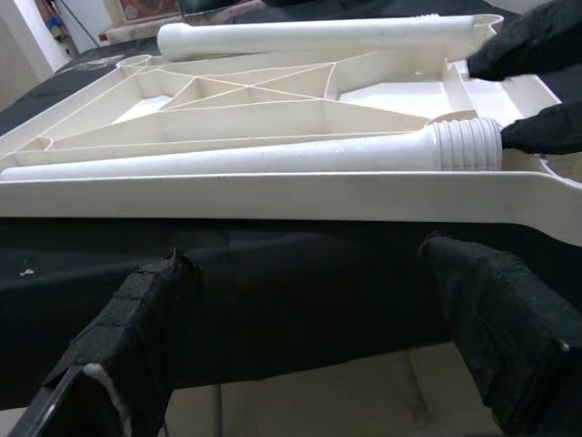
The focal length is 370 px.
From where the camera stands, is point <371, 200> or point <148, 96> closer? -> Point <371, 200>
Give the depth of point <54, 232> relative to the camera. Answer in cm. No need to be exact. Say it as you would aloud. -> Twenty-eight centimetres
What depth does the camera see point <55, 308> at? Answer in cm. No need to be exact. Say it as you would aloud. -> Twenty-four centimetres
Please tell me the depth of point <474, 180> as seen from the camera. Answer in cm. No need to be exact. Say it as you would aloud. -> Seventeen centimetres
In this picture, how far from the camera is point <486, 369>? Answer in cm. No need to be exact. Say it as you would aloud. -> Eight centimetres
